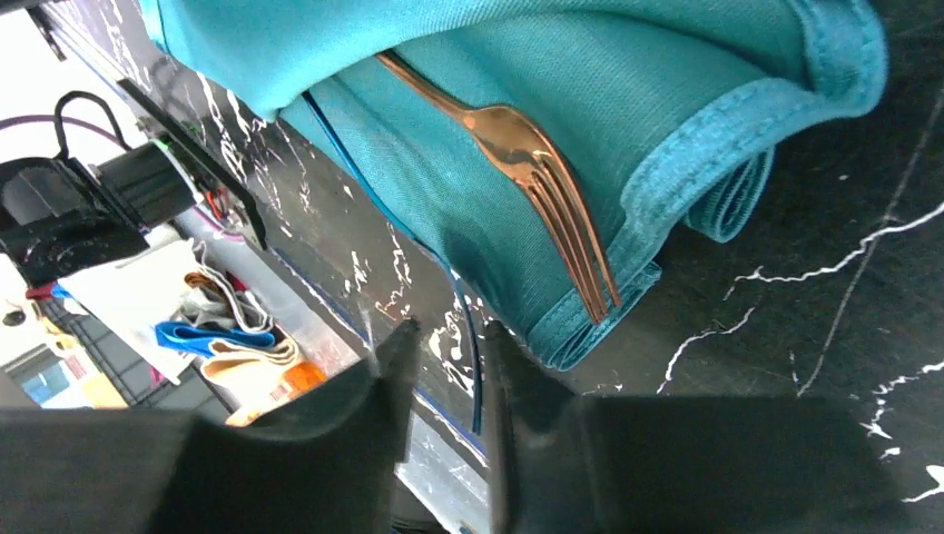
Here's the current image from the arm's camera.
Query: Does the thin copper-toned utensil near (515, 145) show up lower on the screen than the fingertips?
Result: no
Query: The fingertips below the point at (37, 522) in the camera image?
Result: no
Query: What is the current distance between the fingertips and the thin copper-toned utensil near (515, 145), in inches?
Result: 2.4 in
